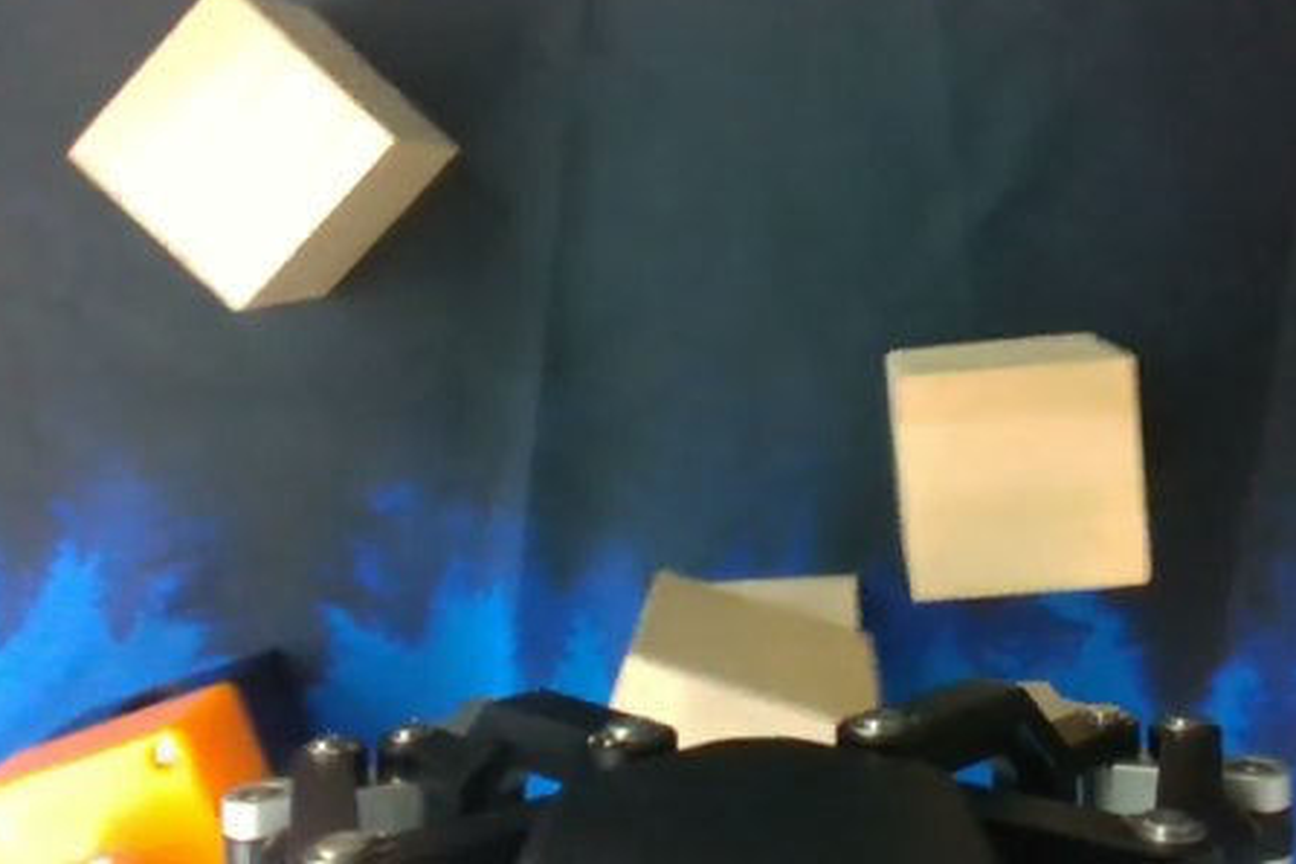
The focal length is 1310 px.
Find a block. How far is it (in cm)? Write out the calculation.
Location: (259, 149)
Edge pixels: (154, 53), (367, 248)
Span in the image = sqrt((367 - 154)^2 + (248 - 53)^2) = 289 px
Real span ≈ 7.7 cm
Distance = focal length * real span / span in the image = 1310 * 7.7 / 289 = 34.9 cm
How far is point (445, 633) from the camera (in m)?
0.41
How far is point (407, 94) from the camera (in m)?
0.39
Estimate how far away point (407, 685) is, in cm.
41.0
